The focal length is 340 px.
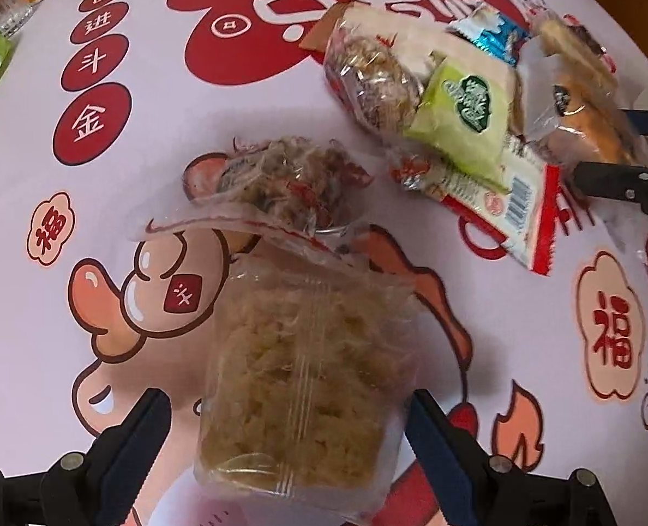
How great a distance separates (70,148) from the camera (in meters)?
0.141

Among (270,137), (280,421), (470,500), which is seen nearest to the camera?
(470,500)

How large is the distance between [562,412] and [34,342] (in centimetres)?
26.4

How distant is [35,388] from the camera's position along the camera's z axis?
107 mm

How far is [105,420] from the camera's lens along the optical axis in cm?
10.8

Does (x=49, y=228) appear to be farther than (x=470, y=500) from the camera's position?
Yes

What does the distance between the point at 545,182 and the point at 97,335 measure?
0.746 ft

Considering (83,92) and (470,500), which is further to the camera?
(83,92)

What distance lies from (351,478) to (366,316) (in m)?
0.052

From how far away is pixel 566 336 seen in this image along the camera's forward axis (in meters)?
0.136

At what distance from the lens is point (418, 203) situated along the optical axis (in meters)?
0.145

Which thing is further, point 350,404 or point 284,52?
point 284,52

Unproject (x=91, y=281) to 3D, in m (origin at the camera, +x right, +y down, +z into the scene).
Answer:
(-0.102, 0.006, 0.123)

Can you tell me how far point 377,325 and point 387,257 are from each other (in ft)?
0.125

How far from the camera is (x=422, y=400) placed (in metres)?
0.101

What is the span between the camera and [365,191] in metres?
0.144

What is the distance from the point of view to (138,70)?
15.8 centimetres

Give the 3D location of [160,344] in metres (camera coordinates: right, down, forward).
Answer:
(-0.065, 0.032, 0.119)

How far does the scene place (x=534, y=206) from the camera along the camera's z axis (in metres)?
0.138

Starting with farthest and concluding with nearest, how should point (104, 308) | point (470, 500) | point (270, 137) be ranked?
1. point (270, 137)
2. point (104, 308)
3. point (470, 500)

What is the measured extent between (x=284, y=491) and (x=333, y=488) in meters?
0.015

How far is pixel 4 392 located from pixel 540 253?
27.6cm

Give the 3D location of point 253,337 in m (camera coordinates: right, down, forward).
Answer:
(-0.021, 0.022, 0.097)
